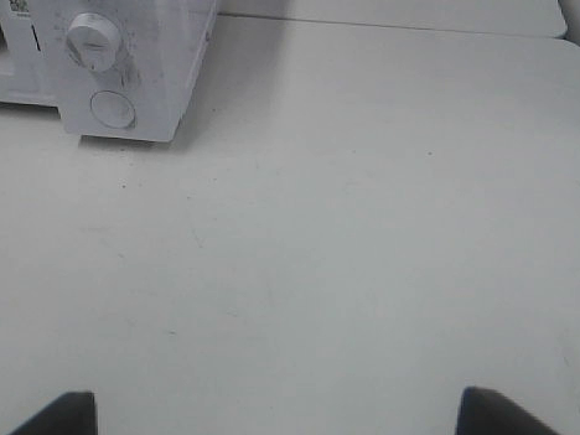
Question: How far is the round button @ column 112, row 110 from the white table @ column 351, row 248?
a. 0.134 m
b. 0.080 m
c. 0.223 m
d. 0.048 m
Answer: c.

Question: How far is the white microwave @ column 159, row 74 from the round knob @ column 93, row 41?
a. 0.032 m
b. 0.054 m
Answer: b.

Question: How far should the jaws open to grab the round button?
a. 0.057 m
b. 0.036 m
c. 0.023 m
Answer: b.

